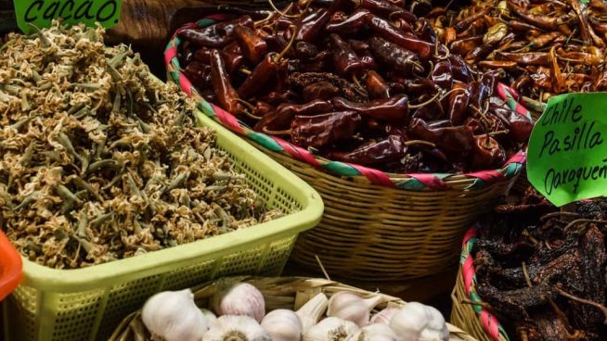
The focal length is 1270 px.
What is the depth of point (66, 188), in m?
0.980
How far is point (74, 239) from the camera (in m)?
0.962
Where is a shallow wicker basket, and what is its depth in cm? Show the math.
Location: (375, 208)
Endpoints: (168, 78), (458, 241)
Apparent size = √((458 − 168)² + (241 − 78)²) = 333 px
Physical size ≈ 31.1 cm
Depth = focal length × physical size / apparent size = 1270 × 31.1 / 333 = 118.6 cm
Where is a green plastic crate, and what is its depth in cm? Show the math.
Location: (124, 284)
Endpoints: (5, 304), (318, 221)
Apparent size = √((318 − 5)² + (304 − 221)²) = 324 px
Physical size ≈ 25.0 cm
Depth = focal length × physical size / apparent size = 1270 × 25.0 / 324 = 98.0 cm
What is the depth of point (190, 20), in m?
1.354
